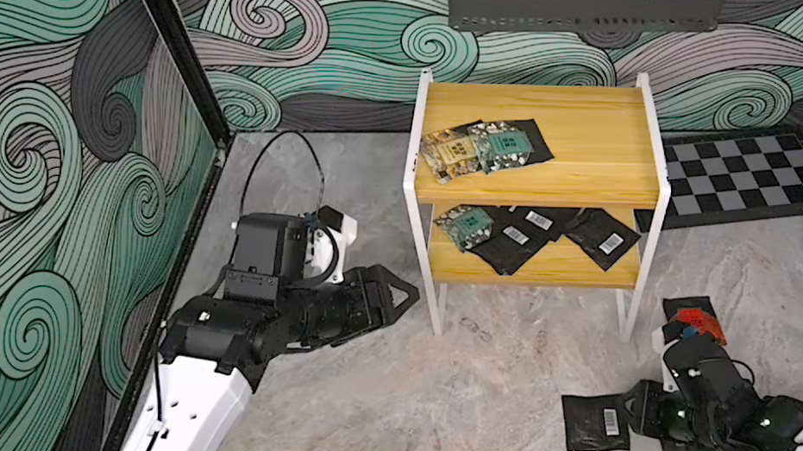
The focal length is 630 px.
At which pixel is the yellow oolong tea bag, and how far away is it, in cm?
(450, 153), 74.3 cm
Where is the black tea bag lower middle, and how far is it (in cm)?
(586, 226), 88.6 cm
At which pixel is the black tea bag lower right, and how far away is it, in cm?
(604, 235), 87.7 cm
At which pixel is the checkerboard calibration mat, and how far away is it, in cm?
(708, 177), 111.8 cm
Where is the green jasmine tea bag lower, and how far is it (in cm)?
(467, 226), 88.6 cm
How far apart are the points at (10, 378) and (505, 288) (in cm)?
65.2
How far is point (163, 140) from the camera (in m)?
1.077
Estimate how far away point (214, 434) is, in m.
0.476
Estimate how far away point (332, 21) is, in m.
1.093
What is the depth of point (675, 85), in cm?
120.7
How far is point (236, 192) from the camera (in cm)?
115.1
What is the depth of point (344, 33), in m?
1.116
